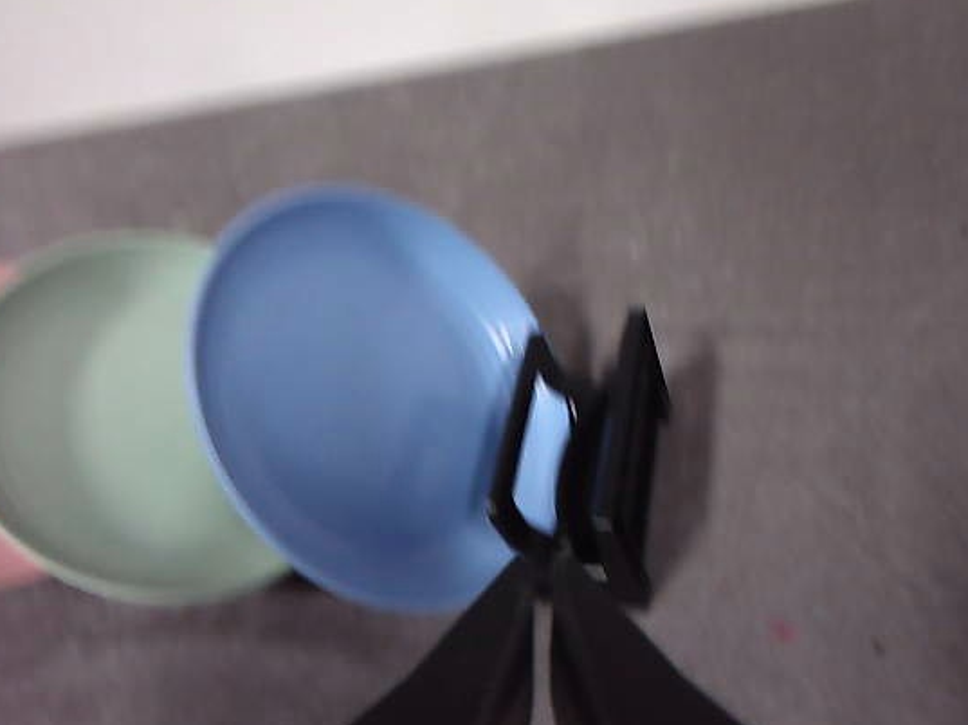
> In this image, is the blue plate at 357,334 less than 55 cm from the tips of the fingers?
yes
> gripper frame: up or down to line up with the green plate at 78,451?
Move the gripper down.
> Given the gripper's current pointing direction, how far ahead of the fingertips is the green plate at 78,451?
It's 10 in.
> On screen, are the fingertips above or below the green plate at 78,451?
In the image, the fingertips are below the green plate at 78,451.
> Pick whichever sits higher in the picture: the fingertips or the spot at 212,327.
The spot at 212,327 is higher in the picture.
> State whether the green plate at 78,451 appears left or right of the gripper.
Left, I think.
